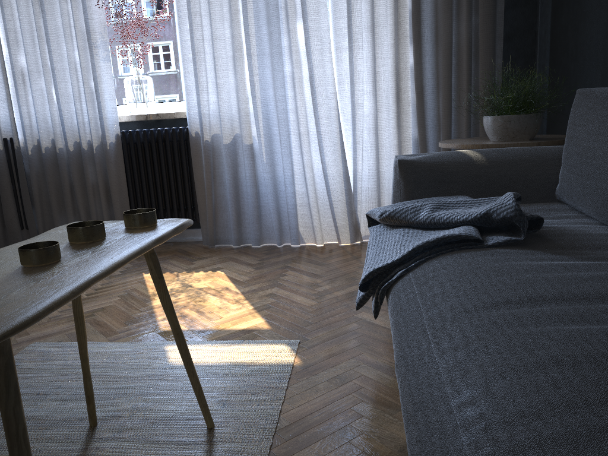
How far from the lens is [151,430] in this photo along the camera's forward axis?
135cm

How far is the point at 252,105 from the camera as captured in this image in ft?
10.2

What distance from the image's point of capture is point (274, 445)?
1261 millimetres

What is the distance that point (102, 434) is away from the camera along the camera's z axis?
1.34 m

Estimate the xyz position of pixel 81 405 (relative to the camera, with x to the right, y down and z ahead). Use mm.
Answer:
(-630, 478, 1487)

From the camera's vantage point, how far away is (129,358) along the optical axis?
1775mm

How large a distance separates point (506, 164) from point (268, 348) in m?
1.07

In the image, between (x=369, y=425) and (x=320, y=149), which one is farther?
(x=320, y=149)

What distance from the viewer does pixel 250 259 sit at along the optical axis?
294 centimetres

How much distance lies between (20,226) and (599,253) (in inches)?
134

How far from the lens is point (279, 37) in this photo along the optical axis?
9.66 feet

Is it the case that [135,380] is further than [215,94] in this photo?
No

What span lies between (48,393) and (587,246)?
154 cm

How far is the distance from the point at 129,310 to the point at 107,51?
1.73m

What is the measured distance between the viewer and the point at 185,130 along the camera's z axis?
10.7 ft

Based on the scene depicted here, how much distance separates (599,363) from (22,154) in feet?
11.4

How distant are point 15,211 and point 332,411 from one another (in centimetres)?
287

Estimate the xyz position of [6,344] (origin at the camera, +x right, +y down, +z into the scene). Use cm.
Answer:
(-39, 14, 68)

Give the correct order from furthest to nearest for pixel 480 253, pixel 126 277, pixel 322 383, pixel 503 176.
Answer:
pixel 126 277, pixel 503 176, pixel 322 383, pixel 480 253

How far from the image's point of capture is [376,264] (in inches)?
58.0

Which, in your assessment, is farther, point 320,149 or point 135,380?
point 320,149

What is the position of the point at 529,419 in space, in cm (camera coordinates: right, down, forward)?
(27, 22, 62)

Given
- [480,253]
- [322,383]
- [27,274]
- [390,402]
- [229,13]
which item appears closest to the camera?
[27,274]
